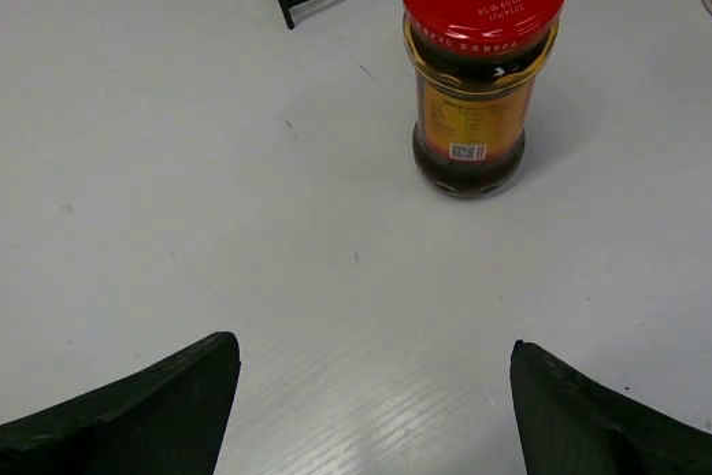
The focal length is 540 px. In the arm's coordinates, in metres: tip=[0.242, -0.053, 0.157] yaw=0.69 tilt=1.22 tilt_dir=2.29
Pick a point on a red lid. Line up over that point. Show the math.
Red lid: at (477, 4)
Spot straight below the gripper: (405, 412)
Error right in the picture ≈ 0.036 m
Error up in the picture ≈ 0.136 m
Picture right, in the arm's axes = (cos(yaw), sin(yaw)) = (cos(0.69), sin(0.69)) = (0.771, 0.637)
Picture up, in the arm's axes = (-sin(yaw), cos(yaw)) = (-0.637, 0.771)
Move = error right × picture right + error up × picture up = 0.036 × (0.771, 0.637) + 0.136 × (-0.637, 0.771) = (-0.059, 0.128) m
Target = tip + move = (0.242, -0.053) + (-0.059, 0.128) = (0.183, 0.075) m
Length of the move = √((-0.059)² + 0.128²) = 0.141 m
Already lined up (within 0.02 m)? 0.141 ≥ 0.02, so no
